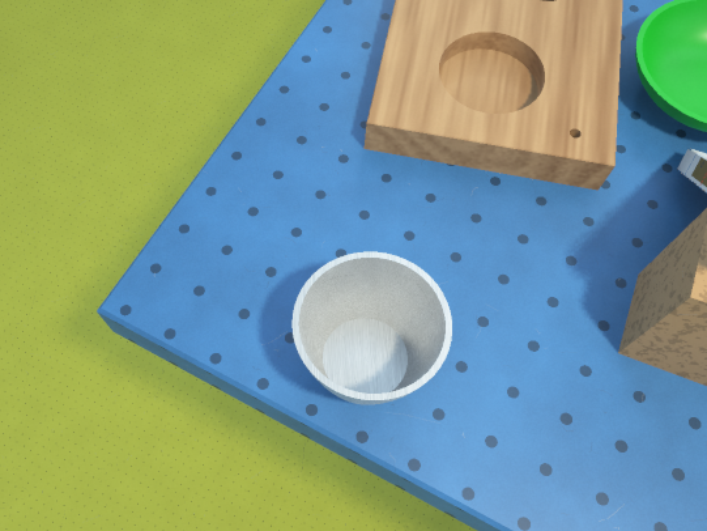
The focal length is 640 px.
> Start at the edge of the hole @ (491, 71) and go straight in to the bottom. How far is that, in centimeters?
1.2
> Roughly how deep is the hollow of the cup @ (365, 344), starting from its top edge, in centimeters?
4.1
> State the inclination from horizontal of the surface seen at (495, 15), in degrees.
0
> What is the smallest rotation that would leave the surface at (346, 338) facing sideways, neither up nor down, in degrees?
90
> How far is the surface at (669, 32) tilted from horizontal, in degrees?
47
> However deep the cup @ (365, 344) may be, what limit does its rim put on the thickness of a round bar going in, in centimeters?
5.6
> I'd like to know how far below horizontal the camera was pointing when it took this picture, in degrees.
63
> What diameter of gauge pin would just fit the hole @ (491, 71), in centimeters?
5.4
